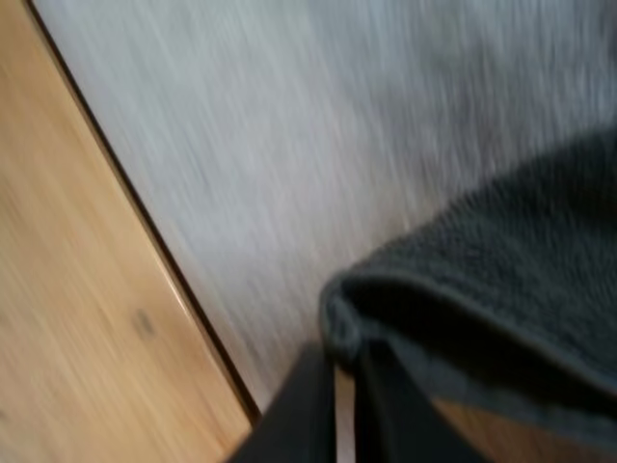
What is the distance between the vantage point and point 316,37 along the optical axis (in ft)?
0.581

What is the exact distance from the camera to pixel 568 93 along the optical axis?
0.172 metres

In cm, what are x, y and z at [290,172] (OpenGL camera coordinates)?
(-0.8, 2.2, -18.6)

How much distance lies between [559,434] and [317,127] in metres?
0.128

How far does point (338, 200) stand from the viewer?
18.4 centimetres

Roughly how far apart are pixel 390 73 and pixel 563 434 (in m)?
0.130

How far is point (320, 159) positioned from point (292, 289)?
0.142 feet

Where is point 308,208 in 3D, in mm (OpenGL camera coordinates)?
(-2, 10, -186)

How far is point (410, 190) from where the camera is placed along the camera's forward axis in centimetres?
18.0

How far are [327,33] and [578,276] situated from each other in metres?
0.109

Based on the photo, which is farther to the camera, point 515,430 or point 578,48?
point 515,430

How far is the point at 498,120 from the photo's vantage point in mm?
179

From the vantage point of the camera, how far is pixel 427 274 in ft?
0.633

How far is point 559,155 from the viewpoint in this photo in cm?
18.1

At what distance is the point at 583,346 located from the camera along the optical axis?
191 millimetres

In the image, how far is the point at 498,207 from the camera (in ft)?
0.623

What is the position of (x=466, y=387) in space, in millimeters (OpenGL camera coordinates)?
(51, -50, -199)

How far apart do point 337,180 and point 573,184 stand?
0.237 feet

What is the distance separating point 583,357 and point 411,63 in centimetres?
10.9

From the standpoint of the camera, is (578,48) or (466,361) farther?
(466,361)

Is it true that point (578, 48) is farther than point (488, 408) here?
No
